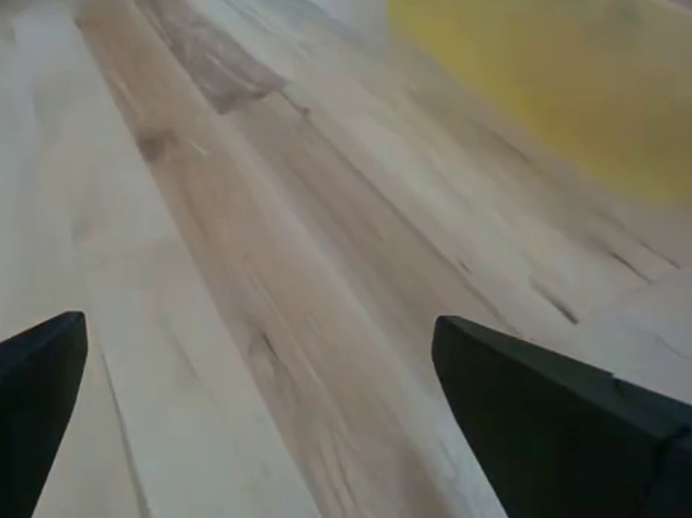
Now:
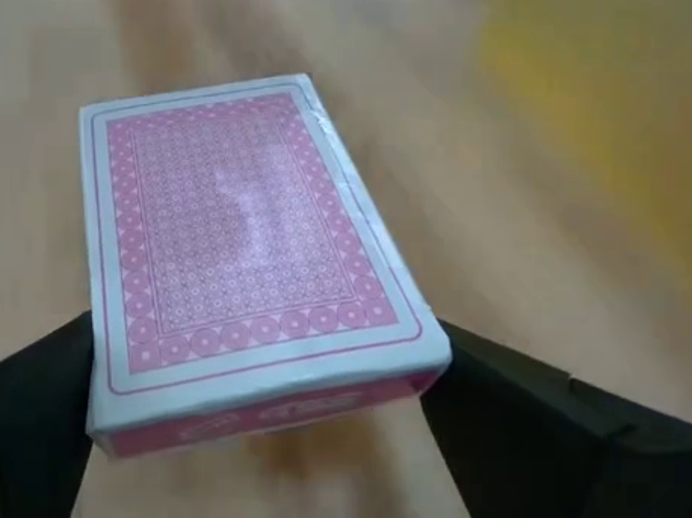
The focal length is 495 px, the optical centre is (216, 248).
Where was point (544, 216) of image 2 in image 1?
[464, 131]
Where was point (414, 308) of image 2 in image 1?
moved
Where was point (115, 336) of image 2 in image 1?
moved
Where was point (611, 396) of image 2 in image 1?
on the gripper
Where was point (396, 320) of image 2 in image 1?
moved
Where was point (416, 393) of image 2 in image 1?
on the gripper
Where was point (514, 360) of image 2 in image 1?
on the gripper
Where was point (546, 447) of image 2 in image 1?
on the gripper
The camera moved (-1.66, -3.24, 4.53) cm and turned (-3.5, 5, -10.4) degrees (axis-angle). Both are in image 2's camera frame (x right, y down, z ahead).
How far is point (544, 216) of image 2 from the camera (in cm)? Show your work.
In image 1: (464, 131)
Lens distortion: small
Corrected for the turn = (464, 131) rotated by (3.5, -5, 10.4) degrees = (434, 146)
Shift in x = 434 - 544 = -110 px
Pixels from centre = 434 - 216 = 218 px
Depth = (focal length · move right - pixels from centre · move ahead) / shift = (495 · (-1.66) - 218 · 4.53) / (-110) = (-821.7 - 987.54) / (-110) = -1809.24 / (-110) = 16.4 cm
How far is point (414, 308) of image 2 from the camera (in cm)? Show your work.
In image 1: it moved, so can't triangulate
Estimated depth ≈ 8.5 cm
